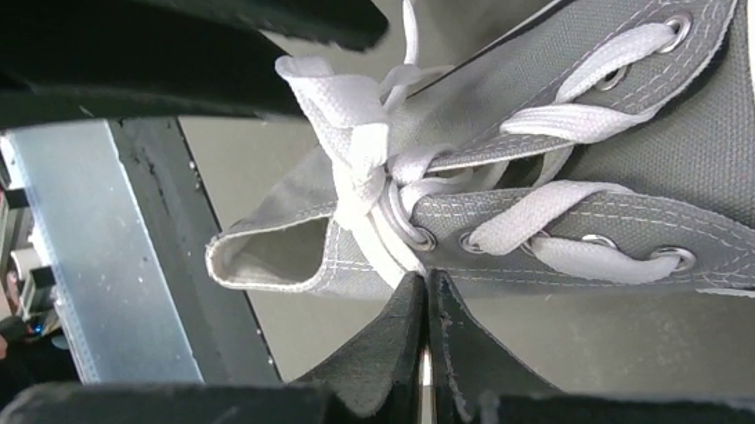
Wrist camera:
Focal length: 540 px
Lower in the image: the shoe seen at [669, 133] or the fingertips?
the fingertips
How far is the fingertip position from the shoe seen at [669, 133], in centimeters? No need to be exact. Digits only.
7
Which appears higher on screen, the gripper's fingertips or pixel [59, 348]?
the gripper's fingertips
